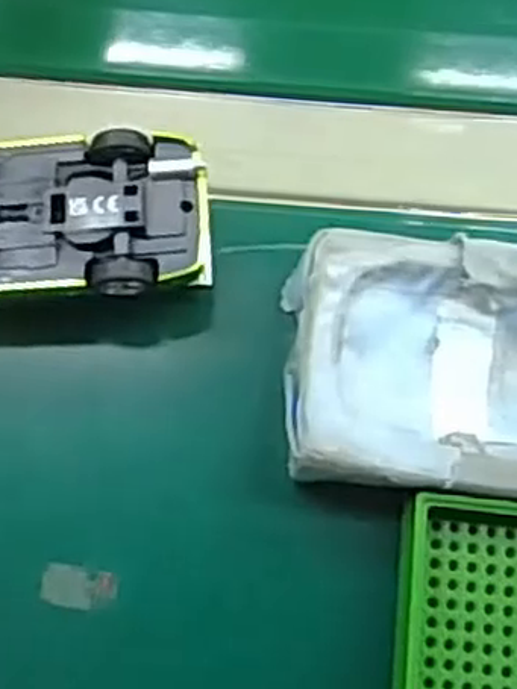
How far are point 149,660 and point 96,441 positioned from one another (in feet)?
0.254

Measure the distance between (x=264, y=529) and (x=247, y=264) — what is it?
94 mm

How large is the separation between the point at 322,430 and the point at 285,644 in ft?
0.245

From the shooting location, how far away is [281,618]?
13.97 inches

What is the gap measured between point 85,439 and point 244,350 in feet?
0.220

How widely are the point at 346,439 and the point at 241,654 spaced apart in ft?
0.271

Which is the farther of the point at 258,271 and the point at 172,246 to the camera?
the point at 258,271

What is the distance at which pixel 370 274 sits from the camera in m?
0.345

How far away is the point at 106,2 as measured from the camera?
0.513 metres

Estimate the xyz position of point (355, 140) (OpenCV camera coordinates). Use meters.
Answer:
(0.036, -0.077, 0.387)

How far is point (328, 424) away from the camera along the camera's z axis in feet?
1.095

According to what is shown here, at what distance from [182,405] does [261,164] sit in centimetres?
9.6

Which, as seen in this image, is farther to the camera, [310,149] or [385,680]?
[310,149]

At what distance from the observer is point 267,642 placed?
0.354 meters

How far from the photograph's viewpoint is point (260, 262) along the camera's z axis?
0.378 metres

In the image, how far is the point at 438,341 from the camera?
349 millimetres

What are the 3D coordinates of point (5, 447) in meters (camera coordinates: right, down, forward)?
(-0.093, 0.038, 0.383)

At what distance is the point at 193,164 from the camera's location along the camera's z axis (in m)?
0.343

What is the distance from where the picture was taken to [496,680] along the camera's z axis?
0.336m

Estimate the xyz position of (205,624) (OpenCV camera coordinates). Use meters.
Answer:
(-0.018, 0.094, 0.358)

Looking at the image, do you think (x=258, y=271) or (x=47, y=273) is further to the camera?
(x=258, y=271)
